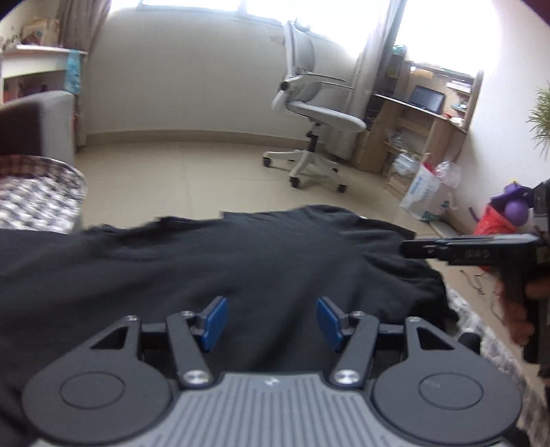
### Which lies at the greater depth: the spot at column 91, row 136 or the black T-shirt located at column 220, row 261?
The spot at column 91, row 136

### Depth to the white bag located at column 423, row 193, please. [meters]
1.456 m

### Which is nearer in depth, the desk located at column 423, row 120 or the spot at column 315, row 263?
The spot at column 315, row 263

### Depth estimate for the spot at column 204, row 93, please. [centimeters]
164.9 cm

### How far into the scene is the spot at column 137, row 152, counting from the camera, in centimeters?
147.4 cm

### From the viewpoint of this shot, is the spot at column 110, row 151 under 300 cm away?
Yes

